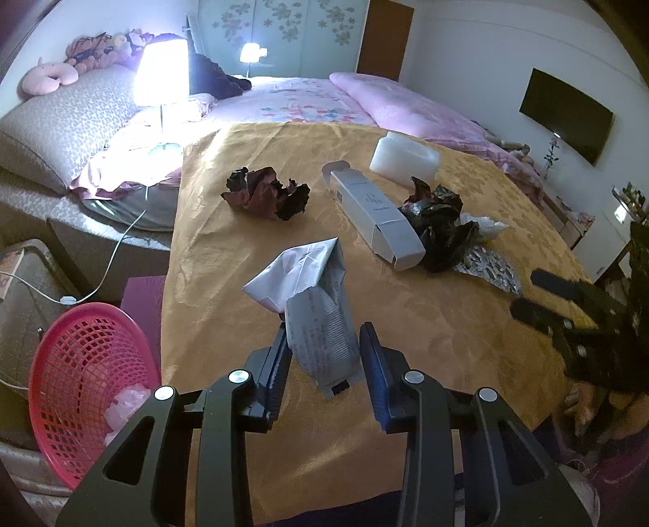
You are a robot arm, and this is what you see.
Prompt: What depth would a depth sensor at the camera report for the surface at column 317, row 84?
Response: 1559 mm

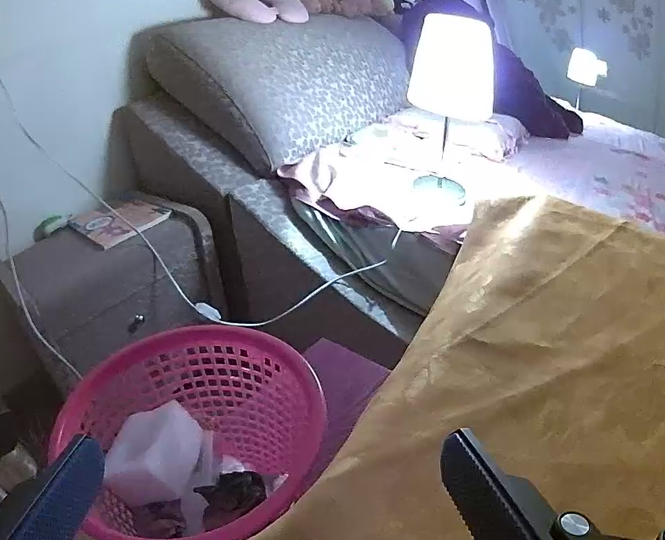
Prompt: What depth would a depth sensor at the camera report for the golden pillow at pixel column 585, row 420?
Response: 186 mm

